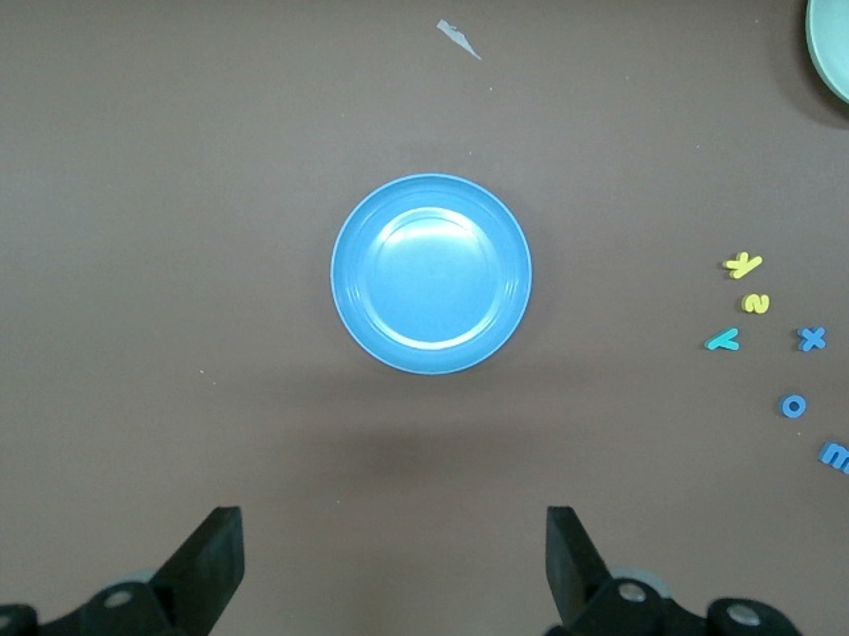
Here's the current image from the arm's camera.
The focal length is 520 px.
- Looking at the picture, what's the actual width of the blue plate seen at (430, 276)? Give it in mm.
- about 199 mm
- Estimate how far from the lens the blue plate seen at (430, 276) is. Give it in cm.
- about 52.2 cm
